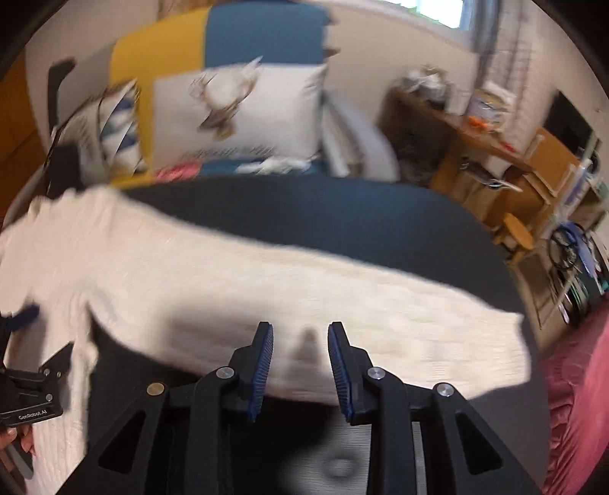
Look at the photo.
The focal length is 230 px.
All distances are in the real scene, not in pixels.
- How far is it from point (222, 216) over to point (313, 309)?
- 14.1cm
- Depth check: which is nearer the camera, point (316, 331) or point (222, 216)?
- point (316, 331)
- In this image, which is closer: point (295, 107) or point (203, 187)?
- point (203, 187)
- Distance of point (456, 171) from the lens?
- 64.6cm
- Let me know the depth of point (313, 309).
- 17.6cm
